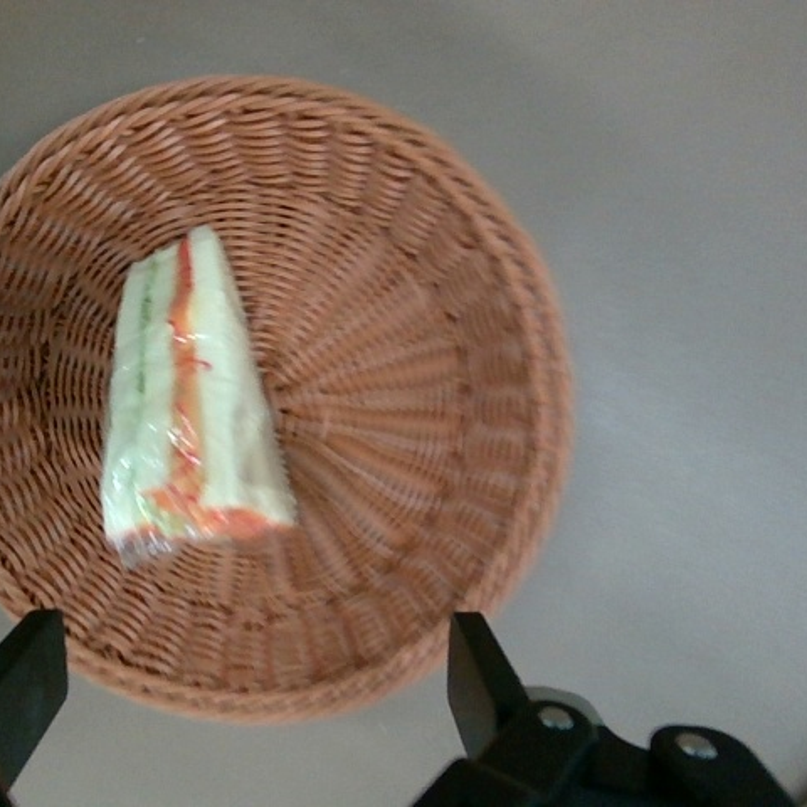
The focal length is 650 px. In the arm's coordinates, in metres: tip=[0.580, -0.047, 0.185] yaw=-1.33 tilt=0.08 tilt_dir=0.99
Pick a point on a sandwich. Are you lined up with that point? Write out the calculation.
Sandwich: pixel (185, 404)
Where the gripper would land: (298, 492)
Gap right in the picture ≈ -0.036 m
Gap up in the picture ≈ 0.047 m
Picture right, in the arm's axes = (cos(yaw), sin(yaw)) = (cos(-1.33), sin(-1.33)) = (0.238, -0.971)
Picture up, in the arm's axes = (-sin(yaw), cos(yaw)) = (0.971, 0.238)
Move = gap right · picture right + gap up · picture up = -0.036 · (0.238, -0.971) + 0.047 · (0.971, 0.238) = (0.037, 0.046) m
New position = tip + move = (0.580, -0.047) + (0.037, 0.046) = (0.617, -0.001) m
Distance to move = √(0.037² + 0.046²) = 0.059 m
Lined up (within 0.02 m)? 0.059 ≥ 0.02, so no
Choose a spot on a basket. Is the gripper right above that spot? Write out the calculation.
Basket: pixel (441, 303)
Where the gripper would land: (298, 492)
Gap right in the picture ≈ 0.069 m
Gap up in the picture ≈ 0.086 m
Picture right, in the arm's axes = (cos(yaw), sin(yaw)) = (cos(-1.33), sin(-1.33)) = (0.238, -0.971)
Picture up, in the arm's axes = (-sin(yaw), cos(yaw)) = (0.971, 0.238)
Move = gap right · picture right + gap up · picture up = 0.069 · (0.238, -0.971) + 0.086 · (0.971, 0.238) = (0.100, -0.047) m
New position = tip + move = (0.580, -0.047) + (0.100, -0.047) = (0.680, -0.094) m
Distance to move = √(0.100² + (-0.047)²) = 0.110 m
Lined up (within 0.02 m)? 0.110 ≥ 0.02, so no
